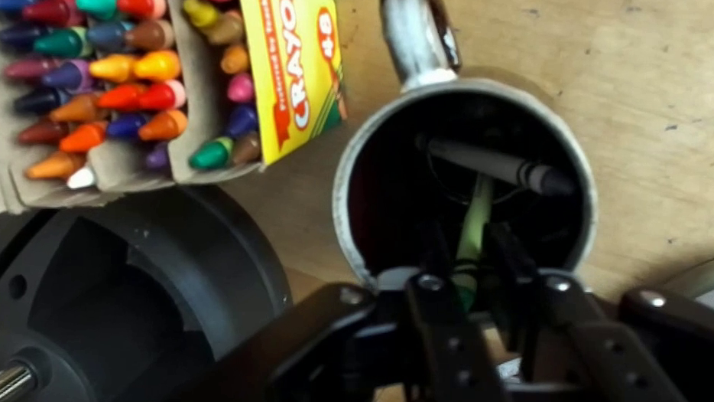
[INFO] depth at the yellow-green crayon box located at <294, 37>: 19.1 centimetres.
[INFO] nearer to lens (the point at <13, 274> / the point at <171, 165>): The point at <171, 165>.
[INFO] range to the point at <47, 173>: 15.5 centimetres.
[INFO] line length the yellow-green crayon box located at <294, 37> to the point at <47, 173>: 8.8 centimetres.
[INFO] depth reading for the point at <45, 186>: 15.9 centimetres.
